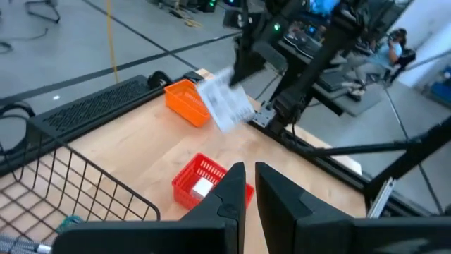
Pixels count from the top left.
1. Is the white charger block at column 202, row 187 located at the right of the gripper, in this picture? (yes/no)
no
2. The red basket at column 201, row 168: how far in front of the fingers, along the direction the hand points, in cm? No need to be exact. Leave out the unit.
37
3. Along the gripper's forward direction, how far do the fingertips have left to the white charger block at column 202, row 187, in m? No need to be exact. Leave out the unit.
0.32
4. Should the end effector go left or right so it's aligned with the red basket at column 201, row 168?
left
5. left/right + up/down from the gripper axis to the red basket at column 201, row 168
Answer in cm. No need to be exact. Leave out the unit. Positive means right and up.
(-7, -21)
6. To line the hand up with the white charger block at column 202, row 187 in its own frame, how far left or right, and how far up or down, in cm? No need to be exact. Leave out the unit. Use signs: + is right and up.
(-6, -23)
